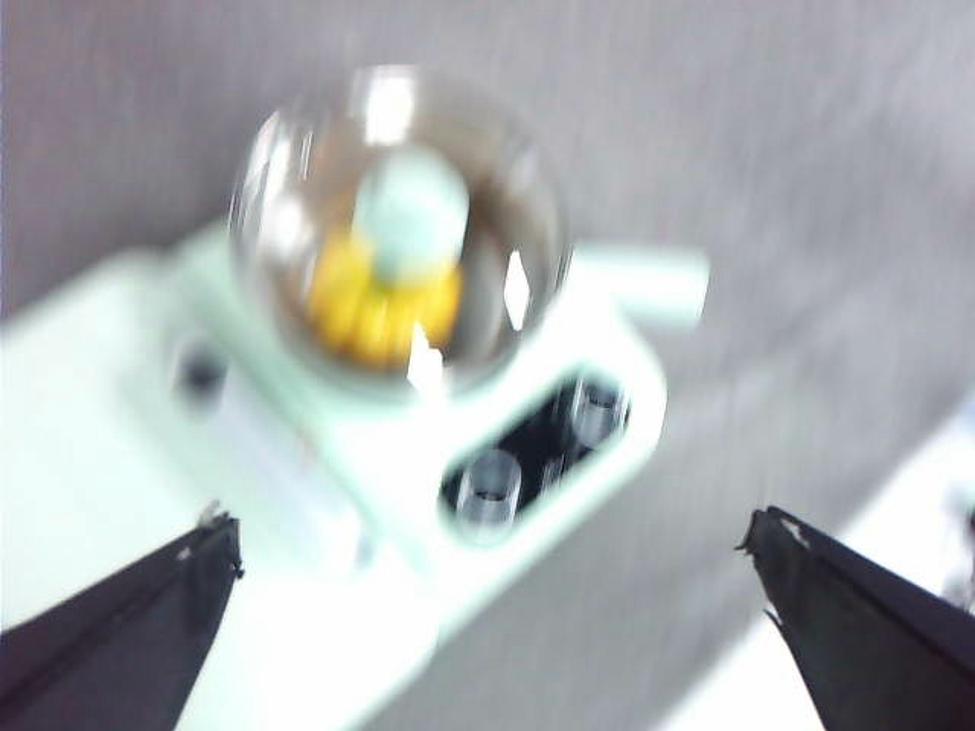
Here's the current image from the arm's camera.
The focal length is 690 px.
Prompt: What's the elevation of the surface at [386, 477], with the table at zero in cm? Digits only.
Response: 6.4

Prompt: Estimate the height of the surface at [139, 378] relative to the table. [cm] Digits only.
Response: 9.0

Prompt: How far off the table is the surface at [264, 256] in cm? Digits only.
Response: 14.5

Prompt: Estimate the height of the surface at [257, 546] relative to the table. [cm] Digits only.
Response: 9.0

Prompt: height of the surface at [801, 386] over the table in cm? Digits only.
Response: 0.0

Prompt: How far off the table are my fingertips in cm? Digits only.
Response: 32.3

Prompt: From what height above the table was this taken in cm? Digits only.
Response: 44.7

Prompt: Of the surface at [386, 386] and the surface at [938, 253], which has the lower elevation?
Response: surface at [938, 253]

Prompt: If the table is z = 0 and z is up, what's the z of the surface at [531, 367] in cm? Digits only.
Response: 5.9

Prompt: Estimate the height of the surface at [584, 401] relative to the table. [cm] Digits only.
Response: 6.3

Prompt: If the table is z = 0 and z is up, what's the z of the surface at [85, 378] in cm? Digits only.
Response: 8.9

